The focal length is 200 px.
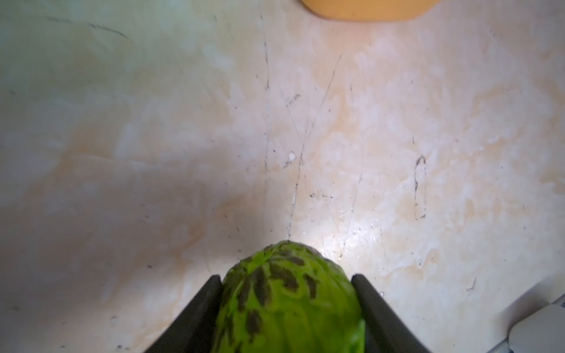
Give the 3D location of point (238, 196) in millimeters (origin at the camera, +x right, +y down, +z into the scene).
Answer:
(-37, 16, 158)

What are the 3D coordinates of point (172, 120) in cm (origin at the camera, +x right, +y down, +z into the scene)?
(-8.5, -3.8, 14.9)

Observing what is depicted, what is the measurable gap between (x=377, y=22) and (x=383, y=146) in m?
0.105

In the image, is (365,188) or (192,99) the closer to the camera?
(192,99)

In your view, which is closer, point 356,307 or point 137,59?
point 356,307

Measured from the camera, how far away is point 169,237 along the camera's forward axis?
14.7cm

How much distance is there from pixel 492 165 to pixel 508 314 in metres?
0.150

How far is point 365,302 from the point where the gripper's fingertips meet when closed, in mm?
36

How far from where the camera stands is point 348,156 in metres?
0.177

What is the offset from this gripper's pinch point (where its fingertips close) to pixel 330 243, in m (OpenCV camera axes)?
(0.039, 0.006, 0.077)

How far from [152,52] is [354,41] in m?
0.166

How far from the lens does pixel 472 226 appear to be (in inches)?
7.98

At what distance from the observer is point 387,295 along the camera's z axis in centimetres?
18.2

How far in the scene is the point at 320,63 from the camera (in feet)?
0.567

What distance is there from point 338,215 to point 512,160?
21.0 centimetres

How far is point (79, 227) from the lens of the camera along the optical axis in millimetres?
136

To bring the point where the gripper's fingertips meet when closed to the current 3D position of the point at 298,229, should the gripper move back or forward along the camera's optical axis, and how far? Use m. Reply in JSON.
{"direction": "forward", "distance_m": 0.072}

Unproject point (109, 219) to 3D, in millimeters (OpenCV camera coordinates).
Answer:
(-124, 29, 140)

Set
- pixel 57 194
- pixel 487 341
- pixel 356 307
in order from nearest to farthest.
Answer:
pixel 356 307, pixel 57 194, pixel 487 341

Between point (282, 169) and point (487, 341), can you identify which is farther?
point (487, 341)

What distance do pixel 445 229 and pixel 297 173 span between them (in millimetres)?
160

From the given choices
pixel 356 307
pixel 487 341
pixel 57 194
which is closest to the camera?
pixel 356 307

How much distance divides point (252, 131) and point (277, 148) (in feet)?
0.077

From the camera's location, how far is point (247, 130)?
0.525 feet

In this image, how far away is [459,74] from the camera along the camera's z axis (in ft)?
0.665

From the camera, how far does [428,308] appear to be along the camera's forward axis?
191mm

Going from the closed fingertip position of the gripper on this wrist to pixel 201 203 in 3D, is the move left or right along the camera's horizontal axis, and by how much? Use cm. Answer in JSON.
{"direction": "left", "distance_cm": 6.4}
